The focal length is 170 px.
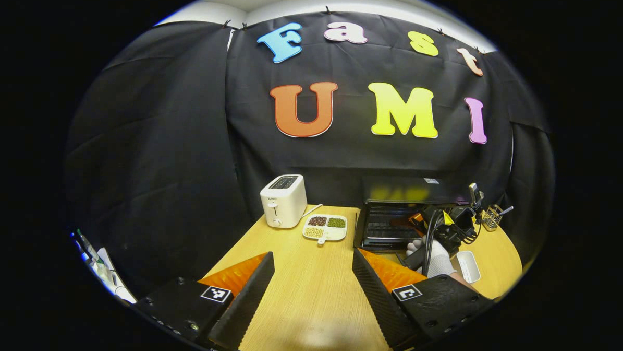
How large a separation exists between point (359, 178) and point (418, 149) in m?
0.353

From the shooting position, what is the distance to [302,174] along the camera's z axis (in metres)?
0.825

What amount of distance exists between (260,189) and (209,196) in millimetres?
297

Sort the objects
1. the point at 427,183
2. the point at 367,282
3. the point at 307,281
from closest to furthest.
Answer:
the point at 367,282
the point at 307,281
the point at 427,183

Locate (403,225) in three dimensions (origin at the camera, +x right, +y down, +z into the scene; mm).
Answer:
(316, 192, 488)

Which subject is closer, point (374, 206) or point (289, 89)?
point (374, 206)

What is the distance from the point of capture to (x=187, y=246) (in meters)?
0.576

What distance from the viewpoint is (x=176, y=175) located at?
1.768 ft

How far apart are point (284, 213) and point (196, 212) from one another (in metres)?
0.456

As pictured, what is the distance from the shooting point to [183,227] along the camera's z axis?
568 millimetres

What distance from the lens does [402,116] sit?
0.678m

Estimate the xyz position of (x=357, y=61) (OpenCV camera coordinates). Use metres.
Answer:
(0.227, -0.659, 0.630)

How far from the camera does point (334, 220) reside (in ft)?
2.079

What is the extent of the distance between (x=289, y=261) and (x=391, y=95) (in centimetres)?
89.9

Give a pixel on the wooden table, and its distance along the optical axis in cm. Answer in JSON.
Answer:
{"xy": [316, 305], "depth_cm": 28.1}

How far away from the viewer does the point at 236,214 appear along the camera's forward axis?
84.5 centimetres

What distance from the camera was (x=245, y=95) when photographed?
0.707 m

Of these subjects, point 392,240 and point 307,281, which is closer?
point 307,281
